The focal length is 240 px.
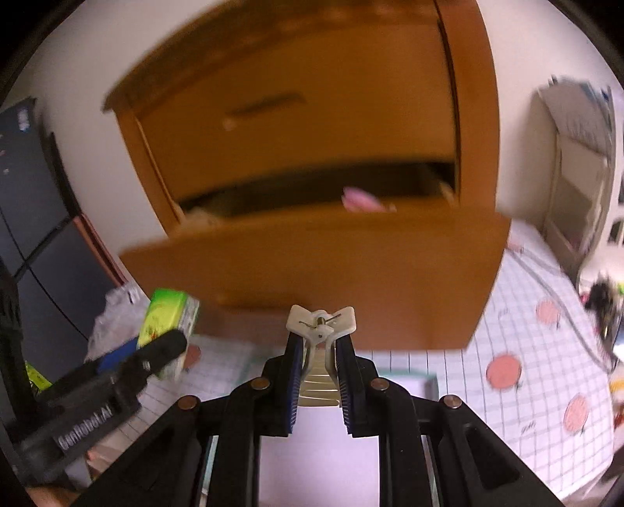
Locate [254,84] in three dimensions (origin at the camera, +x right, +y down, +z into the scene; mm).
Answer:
(-63, -194, 182)

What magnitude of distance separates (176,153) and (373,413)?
1.136 ft

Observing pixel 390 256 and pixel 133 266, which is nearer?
pixel 390 256

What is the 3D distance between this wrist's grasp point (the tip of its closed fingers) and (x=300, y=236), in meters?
0.067

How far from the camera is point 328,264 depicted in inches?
6.46

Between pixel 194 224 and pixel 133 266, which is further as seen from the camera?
pixel 194 224

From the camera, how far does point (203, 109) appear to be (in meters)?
0.207

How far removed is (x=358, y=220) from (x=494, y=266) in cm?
10.1

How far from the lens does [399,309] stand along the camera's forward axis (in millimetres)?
179

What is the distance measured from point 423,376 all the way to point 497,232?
0.237 m

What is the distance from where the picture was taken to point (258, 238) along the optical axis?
16.2 centimetres

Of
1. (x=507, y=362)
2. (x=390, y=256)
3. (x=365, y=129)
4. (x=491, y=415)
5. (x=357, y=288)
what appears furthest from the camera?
(x=507, y=362)

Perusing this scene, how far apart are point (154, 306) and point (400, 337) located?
0.201m

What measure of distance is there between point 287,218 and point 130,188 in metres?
1.091

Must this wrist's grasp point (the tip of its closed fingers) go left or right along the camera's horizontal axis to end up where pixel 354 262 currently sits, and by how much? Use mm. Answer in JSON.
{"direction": "right", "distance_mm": 24}

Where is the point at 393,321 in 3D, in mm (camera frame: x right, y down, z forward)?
(64, 40, 189)

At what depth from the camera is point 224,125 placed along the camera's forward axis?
21.9cm

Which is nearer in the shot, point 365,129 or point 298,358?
point 298,358

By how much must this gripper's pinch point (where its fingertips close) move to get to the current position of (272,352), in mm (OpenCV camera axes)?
(-76, 100, 269)

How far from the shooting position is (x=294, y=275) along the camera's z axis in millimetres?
178

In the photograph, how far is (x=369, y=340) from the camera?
0.214 m

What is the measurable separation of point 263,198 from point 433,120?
33.9 cm

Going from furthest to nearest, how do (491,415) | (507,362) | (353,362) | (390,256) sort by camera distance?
1. (507,362)
2. (491,415)
3. (390,256)
4. (353,362)

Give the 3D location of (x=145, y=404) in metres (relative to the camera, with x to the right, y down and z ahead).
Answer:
(-0.349, 0.267, 0.344)

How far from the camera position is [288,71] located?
16.9cm

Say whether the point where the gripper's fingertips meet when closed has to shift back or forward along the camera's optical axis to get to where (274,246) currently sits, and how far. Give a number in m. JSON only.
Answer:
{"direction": "forward", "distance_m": 0.034}

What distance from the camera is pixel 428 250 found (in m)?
0.138
